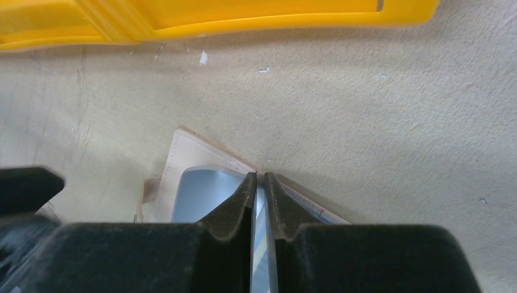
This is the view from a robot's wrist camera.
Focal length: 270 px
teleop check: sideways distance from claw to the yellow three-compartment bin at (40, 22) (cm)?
left 11.0cm

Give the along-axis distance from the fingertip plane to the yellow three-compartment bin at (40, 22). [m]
approx. 0.051m

